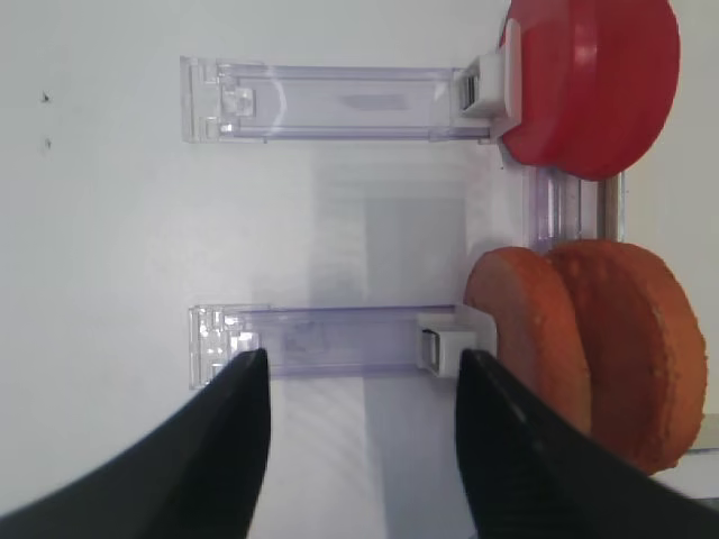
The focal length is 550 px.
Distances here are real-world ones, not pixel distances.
the spot at pixel (513, 200) to the spot at pixel (149, 288) dist ... 18cm
distance from camera to the spot at pixel (166, 492) ... 7cm
depth at the spot at pixel (513, 200) ... 27cm
the spot at pixel (689, 38) camera distance ... 28cm
Distance (the spot at pixel (689, 38), the spot at pixel (385, 75)) ... 16cm
